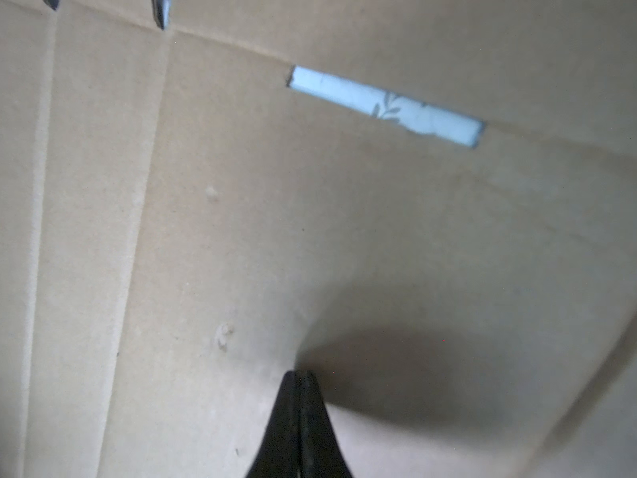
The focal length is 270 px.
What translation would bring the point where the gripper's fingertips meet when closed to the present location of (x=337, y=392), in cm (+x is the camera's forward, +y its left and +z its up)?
(0.3, -1.4, -0.3)

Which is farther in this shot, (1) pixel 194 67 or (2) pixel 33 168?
(2) pixel 33 168

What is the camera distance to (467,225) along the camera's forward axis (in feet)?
0.260

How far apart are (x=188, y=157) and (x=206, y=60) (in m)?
0.031

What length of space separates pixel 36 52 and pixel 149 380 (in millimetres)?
143

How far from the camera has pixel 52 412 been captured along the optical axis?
0.142 metres

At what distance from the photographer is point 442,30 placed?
72 mm

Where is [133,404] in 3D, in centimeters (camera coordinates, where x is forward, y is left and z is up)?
(12.5, 8.9, -7.5)

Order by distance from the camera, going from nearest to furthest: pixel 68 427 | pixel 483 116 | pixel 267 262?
pixel 483 116
pixel 267 262
pixel 68 427

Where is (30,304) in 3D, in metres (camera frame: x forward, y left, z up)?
(0.132, 0.153, -0.032)

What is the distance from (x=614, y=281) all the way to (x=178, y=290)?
137 millimetres

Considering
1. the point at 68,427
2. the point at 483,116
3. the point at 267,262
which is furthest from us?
the point at 68,427

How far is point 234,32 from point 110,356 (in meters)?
0.142

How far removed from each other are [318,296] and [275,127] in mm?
56

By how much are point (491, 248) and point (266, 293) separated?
72 mm

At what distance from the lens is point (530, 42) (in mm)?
69

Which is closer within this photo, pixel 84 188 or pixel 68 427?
pixel 84 188

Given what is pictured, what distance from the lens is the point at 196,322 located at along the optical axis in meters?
0.108

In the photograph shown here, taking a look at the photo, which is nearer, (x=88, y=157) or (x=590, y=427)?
(x=590, y=427)

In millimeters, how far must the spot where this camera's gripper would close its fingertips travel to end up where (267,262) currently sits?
42

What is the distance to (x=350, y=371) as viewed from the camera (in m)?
0.096

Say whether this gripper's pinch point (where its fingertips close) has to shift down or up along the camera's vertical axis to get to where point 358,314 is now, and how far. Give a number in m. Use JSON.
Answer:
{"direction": "up", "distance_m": 0.025}

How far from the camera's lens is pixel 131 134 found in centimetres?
9.9

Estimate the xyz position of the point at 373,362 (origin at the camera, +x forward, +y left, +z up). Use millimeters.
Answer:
(93, -18, -39)

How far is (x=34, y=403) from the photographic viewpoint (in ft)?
0.477

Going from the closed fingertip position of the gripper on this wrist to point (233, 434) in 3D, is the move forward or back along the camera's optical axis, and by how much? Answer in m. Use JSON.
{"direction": "forward", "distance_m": 0.018}

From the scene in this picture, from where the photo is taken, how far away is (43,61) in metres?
0.104
